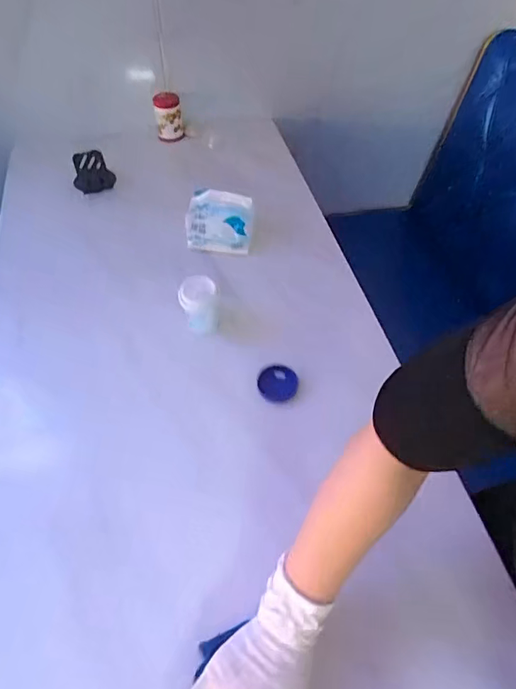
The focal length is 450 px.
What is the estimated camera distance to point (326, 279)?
0.78m

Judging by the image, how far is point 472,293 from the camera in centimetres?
107.4

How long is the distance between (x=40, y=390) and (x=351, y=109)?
42.01 inches

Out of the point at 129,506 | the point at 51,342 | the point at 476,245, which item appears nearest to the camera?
the point at 129,506

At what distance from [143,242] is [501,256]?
80.1cm

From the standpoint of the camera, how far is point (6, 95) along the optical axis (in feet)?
3.71

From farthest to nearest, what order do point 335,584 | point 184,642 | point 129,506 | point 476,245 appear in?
1. point 476,245
2. point 129,506
3. point 184,642
4. point 335,584

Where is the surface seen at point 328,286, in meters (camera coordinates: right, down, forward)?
(0.120, -0.098, 0.764)

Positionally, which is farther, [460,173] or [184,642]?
[460,173]

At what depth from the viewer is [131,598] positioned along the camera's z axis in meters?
0.50

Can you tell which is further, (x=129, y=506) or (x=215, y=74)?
(x=215, y=74)

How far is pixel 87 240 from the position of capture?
838 millimetres

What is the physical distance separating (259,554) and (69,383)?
339 mm

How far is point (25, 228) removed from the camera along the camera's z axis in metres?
0.83

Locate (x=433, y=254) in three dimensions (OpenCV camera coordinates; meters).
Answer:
(0.406, -0.208, 1.049)

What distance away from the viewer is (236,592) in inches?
20.17

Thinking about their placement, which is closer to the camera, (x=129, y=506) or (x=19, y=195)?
(x=129, y=506)

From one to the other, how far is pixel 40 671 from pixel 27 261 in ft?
1.97

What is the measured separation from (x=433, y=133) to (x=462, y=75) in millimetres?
307

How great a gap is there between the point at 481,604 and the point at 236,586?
0.877 ft

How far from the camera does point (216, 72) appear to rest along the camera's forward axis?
3.387 feet

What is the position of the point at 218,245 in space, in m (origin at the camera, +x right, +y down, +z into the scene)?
(-0.067, -0.168, 0.770)

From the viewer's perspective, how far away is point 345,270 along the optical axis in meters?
0.79
